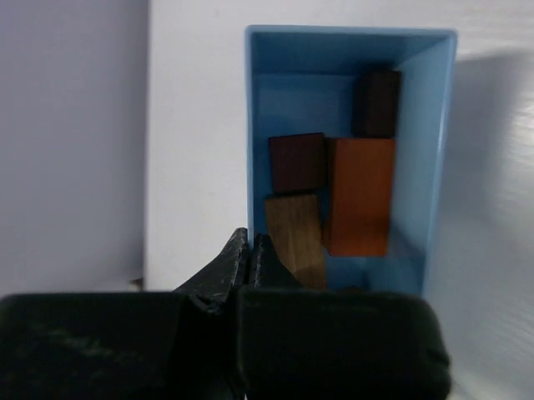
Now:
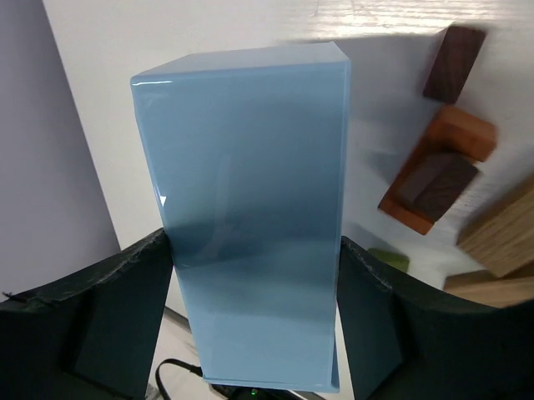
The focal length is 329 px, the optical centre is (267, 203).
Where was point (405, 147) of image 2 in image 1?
hidden
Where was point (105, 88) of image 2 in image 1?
[166, 110]
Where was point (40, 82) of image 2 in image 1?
[124, 92]
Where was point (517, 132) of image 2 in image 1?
[483, 251]
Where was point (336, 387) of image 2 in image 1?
out of view
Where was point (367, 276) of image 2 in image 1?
on the gripper
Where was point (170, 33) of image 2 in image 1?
[220, 79]
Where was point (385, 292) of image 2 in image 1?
on the gripper
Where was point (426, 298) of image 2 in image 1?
on the gripper
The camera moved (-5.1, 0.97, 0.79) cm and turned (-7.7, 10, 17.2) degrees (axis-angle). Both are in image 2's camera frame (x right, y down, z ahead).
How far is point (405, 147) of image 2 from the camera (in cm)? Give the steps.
Match in image 1: hidden, so can't triangulate
Depth ≈ 19.6 cm
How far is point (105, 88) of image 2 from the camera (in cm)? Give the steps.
Match in image 1: (166, 110)
Lens distortion: small
Corrected for the turn = (166, 110) rotated by (7.7, -10, -17.2) degrees = (59, 99)
Parallax in x = 59 - 105 = -46 px
Pixels from centre = 59 - 267 = -208 px
Depth = (focal length * move right - pixels from centre * move ahead) / parallax = (329 * (-5.1) - (-208) * 0.79) / (-46) = (-1677.9 - (-164.32)) / (-46) = -1513.58 / (-46) = 32.9 cm
